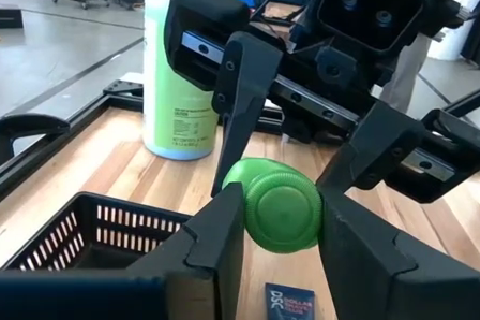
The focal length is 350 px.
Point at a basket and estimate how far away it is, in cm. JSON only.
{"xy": [103, 230], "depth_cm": 32.7}
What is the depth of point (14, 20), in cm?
373.8
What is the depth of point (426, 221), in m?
0.44
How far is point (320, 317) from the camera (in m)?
0.30
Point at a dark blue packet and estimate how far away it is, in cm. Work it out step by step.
Location: (289, 300)
Opposite edges: (267, 309), (313, 309)
Size in the image = 313 − 267 = 46 px
Actual size ≈ 4.0 cm
Distance = focal length × actual size ÷ size in the image = 350 × 4.0 ÷ 46 = 30.4 cm
